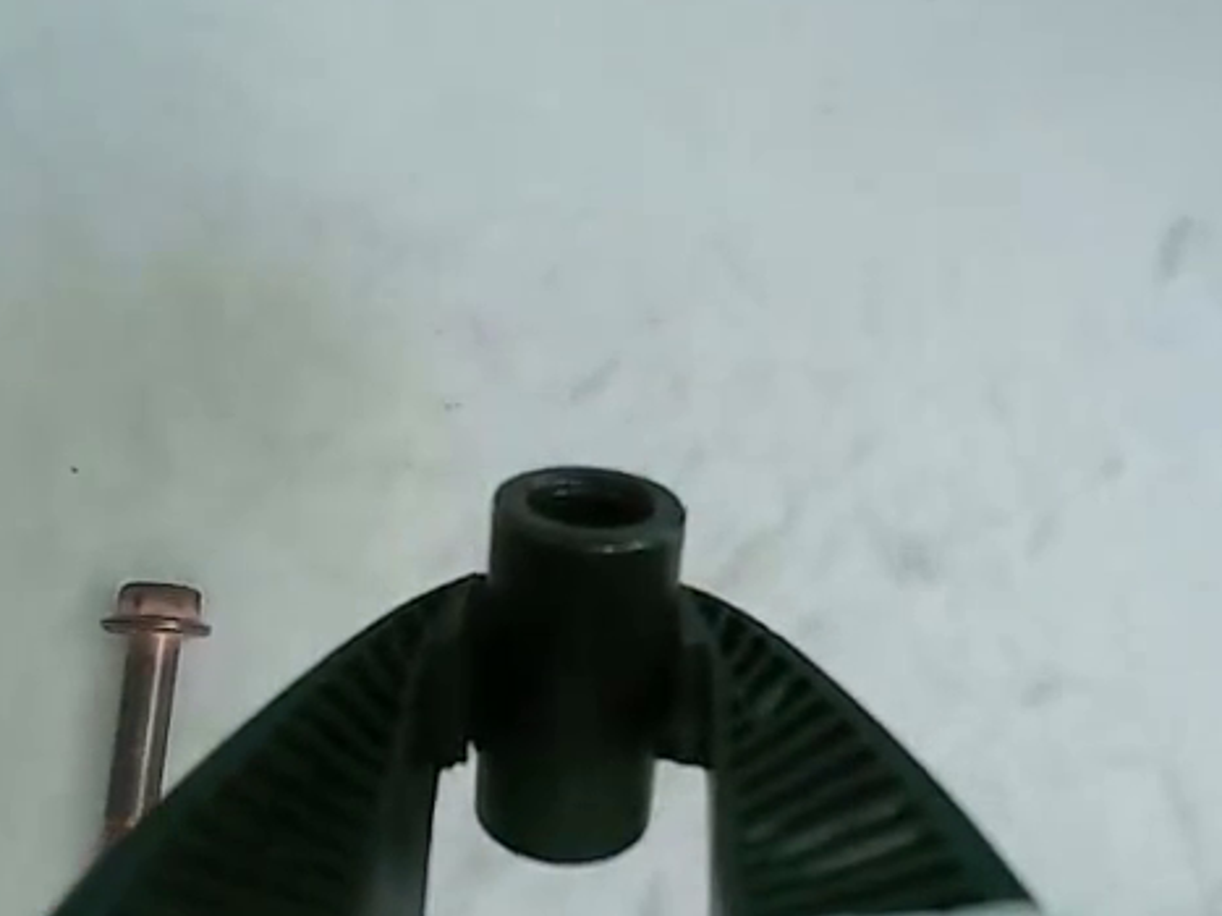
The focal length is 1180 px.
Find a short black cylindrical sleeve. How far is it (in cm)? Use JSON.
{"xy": [582, 673], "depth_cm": 12.3}
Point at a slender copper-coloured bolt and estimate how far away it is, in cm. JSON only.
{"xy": [153, 700], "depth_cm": 23.2}
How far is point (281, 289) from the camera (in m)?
0.27
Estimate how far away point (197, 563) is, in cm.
25.1
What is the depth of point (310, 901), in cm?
8.4
